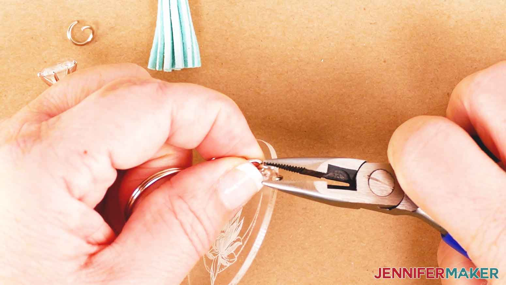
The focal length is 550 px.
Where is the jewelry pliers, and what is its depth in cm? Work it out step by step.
Position in the image: (352, 188)
Endpoints: (264, 160), (464, 250)
Apparent span = sqrt((464 - 264)^2 + (250 - 160)^2) = 219 px
Actual span ≈ 6.8 cm
Distance = focal length * actual span / apparent span = 550 * 6.8 / 219 = 17.1 cm
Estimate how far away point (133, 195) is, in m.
0.180
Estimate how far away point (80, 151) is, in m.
0.155
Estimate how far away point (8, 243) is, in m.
0.152
